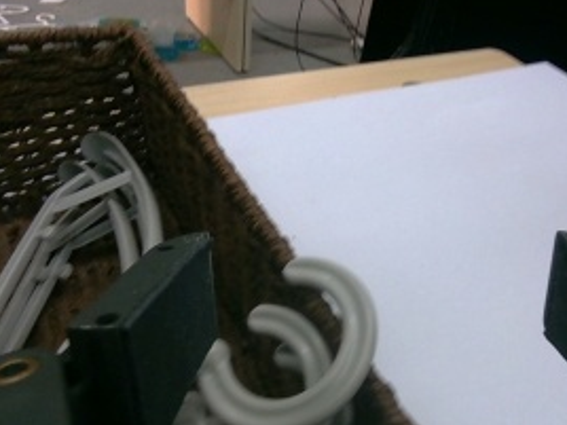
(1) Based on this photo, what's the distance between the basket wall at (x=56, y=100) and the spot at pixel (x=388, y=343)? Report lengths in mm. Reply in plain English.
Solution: Estimated: 270 mm.
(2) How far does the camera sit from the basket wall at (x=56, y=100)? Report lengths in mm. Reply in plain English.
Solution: 321 mm, roughly.
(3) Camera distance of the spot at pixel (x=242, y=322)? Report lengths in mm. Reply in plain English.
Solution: Roughly 275 mm from the viewpoint.
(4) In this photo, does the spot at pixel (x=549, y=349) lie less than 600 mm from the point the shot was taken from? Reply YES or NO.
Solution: YES.
